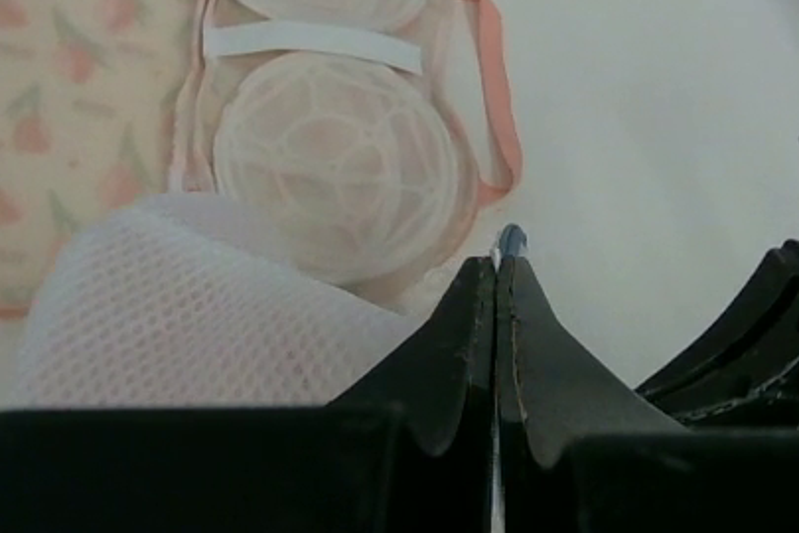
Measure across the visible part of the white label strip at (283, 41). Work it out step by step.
Physical size ≈ 13.8 cm
Edge pixels: (203, 35), (420, 52)
Size in pixels = sqrt((420 - 203)^2 + (52 - 35)^2) = 218 px
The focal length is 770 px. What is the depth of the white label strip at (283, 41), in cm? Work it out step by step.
Depth = focal length * physical size / size in pixels = 770 * 13.8 / 218 = 48.7 cm
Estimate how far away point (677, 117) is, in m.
0.632
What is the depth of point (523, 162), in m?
0.546
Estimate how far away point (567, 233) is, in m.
0.537
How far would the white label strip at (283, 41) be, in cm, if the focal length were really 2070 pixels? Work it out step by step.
Depth = focal length * physical size / size in pixels = 2070 * 13.8 / 218 = 131.0 cm
